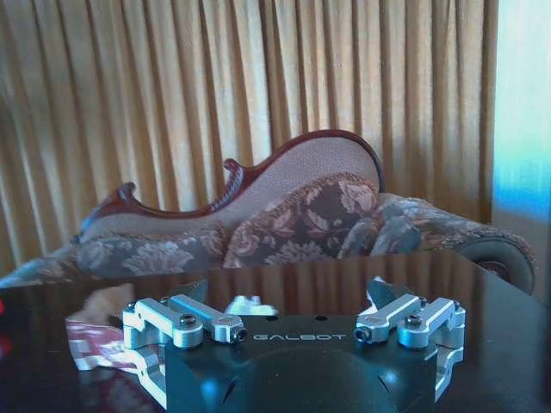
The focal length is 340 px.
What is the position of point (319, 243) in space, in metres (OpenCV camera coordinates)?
(0.217, 0.160, 1.536)

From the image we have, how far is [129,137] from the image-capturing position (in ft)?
7.393

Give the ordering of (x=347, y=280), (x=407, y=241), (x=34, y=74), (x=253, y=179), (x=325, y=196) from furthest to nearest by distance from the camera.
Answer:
(x=34, y=74)
(x=253, y=179)
(x=325, y=196)
(x=407, y=241)
(x=347, y=280)

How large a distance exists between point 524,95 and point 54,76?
275.0 centimetres

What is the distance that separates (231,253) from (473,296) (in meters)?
1.209

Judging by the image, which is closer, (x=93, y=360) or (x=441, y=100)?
(x=93, y=360)

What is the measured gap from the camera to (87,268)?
1.532 meters

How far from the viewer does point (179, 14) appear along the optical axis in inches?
83.77

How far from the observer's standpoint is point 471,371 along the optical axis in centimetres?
33.2

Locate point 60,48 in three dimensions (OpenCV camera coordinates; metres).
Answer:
(-1.357, -1.029, 2.138)

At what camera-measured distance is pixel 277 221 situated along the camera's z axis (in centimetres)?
156.6

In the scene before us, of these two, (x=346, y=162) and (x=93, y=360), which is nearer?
(x=93, y=360)

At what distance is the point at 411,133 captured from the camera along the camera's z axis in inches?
92.52

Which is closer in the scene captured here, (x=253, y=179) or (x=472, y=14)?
(x=253, y=179)

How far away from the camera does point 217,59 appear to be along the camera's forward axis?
2182mm

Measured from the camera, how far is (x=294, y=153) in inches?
69.94

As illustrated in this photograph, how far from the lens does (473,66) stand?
225.5 cm

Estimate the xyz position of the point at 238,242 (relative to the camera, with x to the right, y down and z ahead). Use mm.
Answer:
(-158, 155, 1563)

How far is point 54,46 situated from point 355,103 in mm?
1994

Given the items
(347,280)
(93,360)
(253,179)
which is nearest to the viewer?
(93,360)

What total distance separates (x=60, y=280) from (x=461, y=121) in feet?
8.459

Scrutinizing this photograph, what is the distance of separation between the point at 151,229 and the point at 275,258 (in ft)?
2.229

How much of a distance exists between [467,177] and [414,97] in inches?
27.18
